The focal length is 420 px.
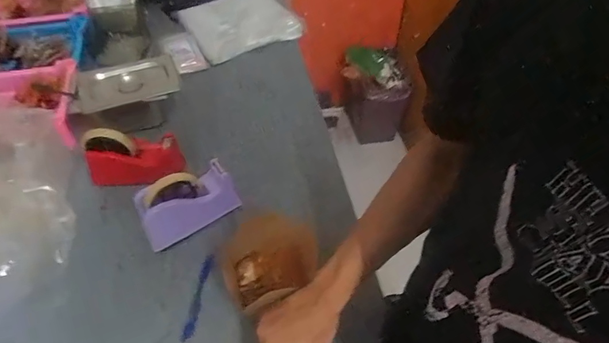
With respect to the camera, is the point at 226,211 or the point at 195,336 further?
the point at 226,211

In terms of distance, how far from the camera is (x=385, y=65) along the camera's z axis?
1.72m

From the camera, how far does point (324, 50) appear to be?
1.73m

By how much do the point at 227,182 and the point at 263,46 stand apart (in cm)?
46.2

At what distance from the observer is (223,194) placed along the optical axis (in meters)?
0.70

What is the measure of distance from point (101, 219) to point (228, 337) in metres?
0.34

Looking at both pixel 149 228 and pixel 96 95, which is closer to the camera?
pixel 149 228

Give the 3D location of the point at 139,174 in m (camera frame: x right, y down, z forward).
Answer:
(-0.296, 0.006, 0.759)

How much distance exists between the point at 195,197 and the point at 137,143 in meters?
0.17

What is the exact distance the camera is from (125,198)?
2.630ft

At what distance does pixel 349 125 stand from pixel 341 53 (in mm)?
315

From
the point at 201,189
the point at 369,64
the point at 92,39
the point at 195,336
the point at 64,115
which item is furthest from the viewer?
the point at 369,64

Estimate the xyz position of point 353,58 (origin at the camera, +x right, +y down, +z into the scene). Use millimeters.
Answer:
(206, -473, 1771)

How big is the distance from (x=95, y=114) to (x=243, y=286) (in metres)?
0.44

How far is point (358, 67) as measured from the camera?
172.0 cm

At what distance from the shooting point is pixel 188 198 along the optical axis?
66.3 centimetres

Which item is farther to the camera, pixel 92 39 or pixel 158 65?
pixel 92 39

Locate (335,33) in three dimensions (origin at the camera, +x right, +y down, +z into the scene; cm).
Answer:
(12.6, -55.6, 170.9)

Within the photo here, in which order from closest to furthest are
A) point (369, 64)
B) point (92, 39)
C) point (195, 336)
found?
point (195, 336) → point (92, 39) → point (369, 64)

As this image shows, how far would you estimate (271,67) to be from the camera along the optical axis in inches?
40.91

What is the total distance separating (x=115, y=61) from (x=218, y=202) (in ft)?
1.85

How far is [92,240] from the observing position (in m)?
0.74

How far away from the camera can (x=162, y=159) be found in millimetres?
765
